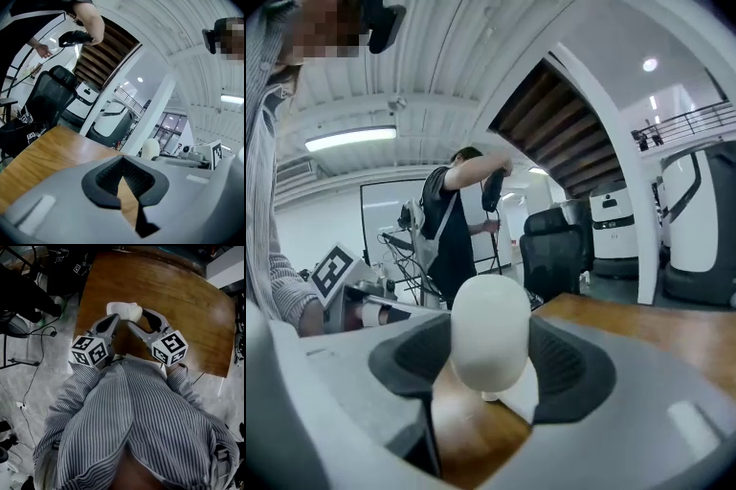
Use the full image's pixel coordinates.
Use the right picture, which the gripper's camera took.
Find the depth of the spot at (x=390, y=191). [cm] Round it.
106

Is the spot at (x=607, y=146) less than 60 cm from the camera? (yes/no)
No

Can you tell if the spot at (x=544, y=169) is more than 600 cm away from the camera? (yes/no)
No

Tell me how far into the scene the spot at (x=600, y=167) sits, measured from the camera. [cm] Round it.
197

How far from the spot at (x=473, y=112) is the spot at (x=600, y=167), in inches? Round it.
88

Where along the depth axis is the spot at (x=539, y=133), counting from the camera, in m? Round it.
1.84

